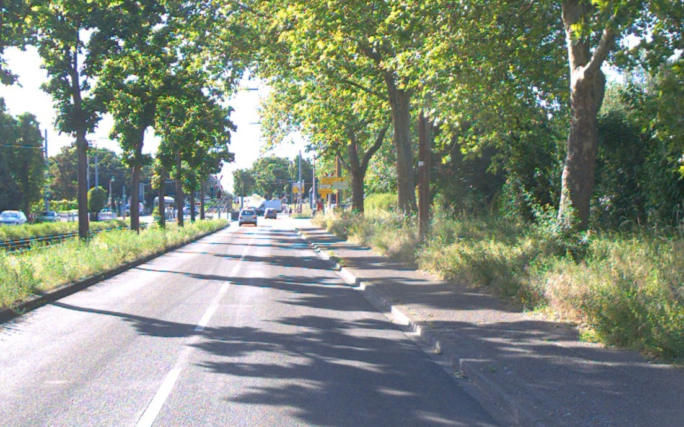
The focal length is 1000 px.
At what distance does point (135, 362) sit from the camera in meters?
9.83

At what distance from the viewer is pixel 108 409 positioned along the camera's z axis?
24.9 ft

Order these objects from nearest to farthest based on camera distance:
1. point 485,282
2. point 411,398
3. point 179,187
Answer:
point 411,398
point 485,282
point 179,187

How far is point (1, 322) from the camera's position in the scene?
519 inches

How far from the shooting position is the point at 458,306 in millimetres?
14696

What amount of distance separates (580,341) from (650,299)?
834 mm

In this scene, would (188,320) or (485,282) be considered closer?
(188,320)

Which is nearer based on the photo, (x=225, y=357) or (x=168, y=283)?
(x=225, y=357)

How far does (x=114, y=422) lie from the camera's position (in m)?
7.11

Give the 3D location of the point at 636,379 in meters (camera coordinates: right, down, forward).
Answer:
(2.44, 1.31, 8.44)

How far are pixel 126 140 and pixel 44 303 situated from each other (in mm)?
21477

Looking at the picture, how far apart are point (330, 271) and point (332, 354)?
555 inches

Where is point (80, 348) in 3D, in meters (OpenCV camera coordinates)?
(-2.83, 1.40, 10.72)

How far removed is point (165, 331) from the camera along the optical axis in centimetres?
1232

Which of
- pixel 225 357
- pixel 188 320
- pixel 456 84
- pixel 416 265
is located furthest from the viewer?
pixel 416 265

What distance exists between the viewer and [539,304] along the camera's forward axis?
44.5ft

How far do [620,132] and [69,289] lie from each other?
57.3 feet

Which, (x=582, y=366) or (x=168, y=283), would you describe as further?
(x=168, y=283)

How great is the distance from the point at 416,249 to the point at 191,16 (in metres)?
12.1

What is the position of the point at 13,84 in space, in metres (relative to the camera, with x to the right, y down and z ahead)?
(-5.96, -2.24, 17.91)

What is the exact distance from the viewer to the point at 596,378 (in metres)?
8.57

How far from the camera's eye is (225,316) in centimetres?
1403

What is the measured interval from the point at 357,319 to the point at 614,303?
3.91 metres
